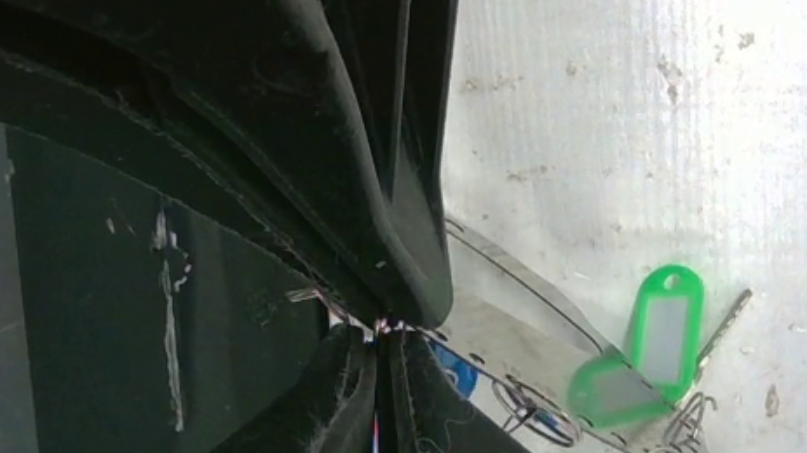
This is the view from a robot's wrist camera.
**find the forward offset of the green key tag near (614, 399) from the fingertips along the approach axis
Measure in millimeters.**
50 mm

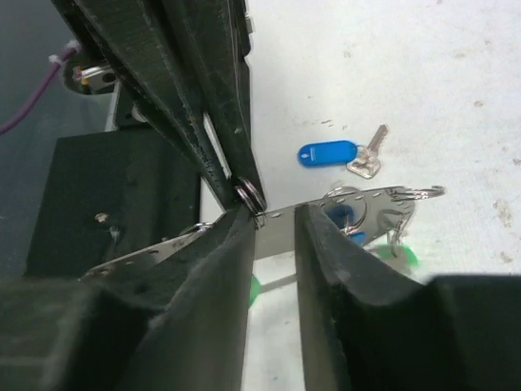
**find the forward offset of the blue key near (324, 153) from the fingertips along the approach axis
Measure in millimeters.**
140 mm

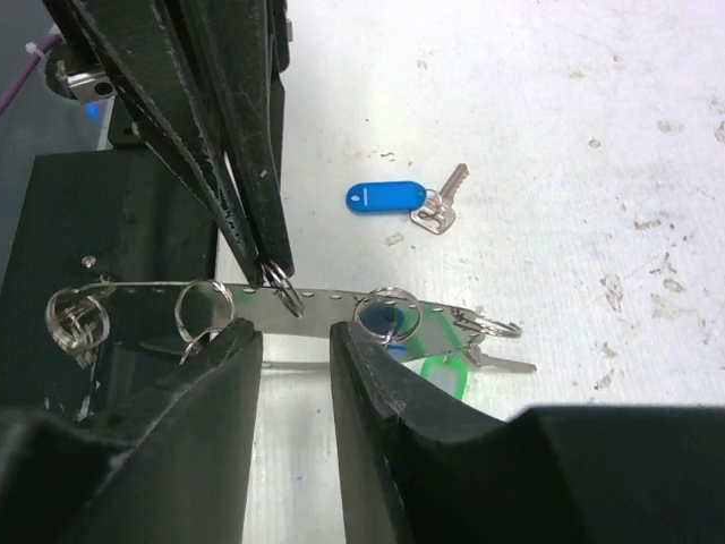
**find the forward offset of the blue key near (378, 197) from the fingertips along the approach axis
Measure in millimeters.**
148 mm

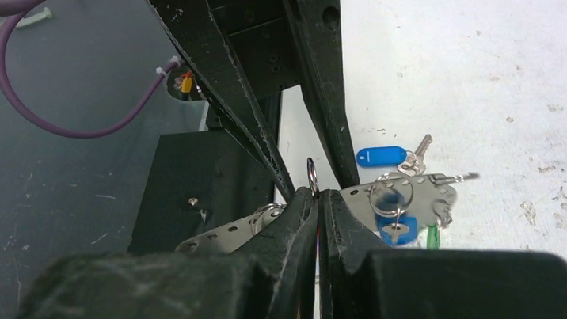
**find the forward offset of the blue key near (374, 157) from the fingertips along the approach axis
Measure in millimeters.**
134 mm

